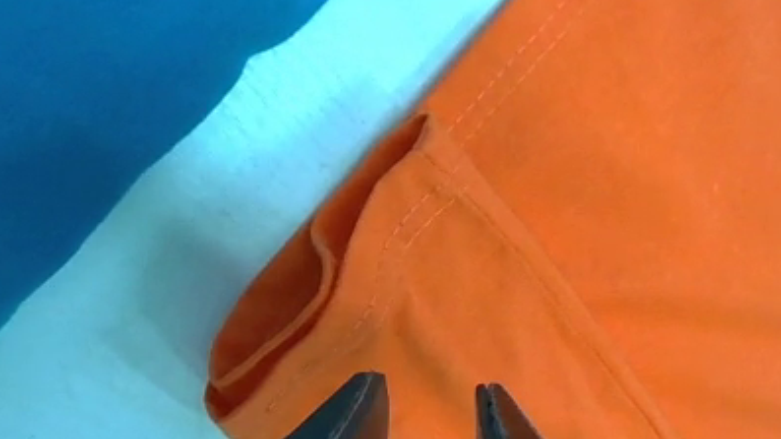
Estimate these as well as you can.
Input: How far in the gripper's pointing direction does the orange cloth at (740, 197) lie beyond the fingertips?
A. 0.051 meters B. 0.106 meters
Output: B
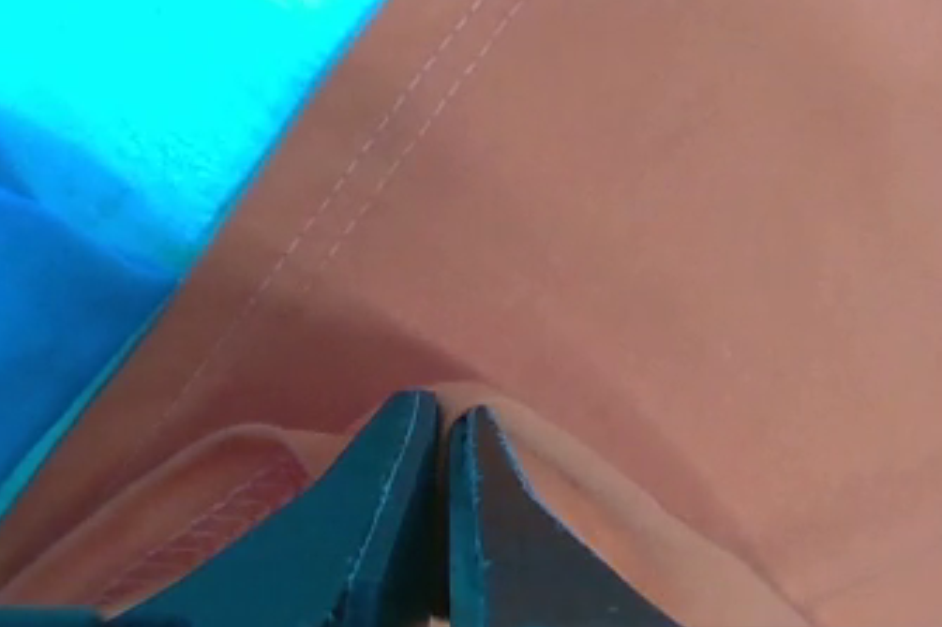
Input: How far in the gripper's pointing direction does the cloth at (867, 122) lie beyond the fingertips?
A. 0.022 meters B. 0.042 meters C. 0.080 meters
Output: C
